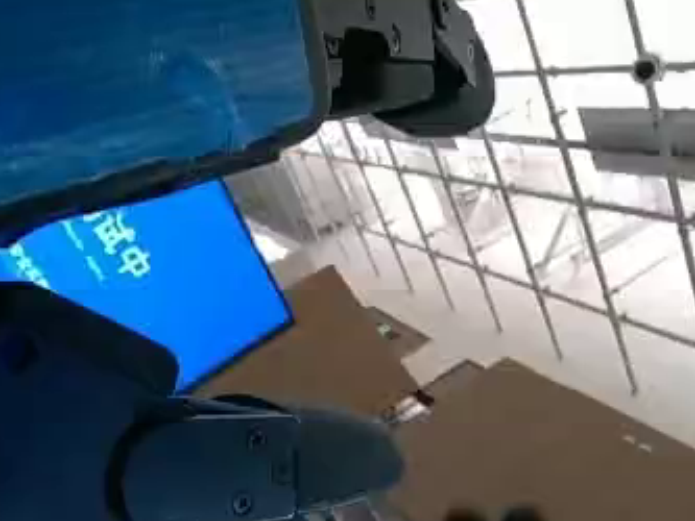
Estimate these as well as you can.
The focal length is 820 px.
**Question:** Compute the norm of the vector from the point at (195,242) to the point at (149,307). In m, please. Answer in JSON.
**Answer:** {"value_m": 0.11}

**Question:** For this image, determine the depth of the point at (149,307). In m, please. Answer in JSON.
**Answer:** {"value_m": 1.11}

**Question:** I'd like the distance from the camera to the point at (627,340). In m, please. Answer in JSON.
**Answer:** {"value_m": 3.73}

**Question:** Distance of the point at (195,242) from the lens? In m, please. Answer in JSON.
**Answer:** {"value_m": 1.13}

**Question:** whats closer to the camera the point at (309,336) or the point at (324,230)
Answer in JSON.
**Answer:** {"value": "point at (309,336)"}

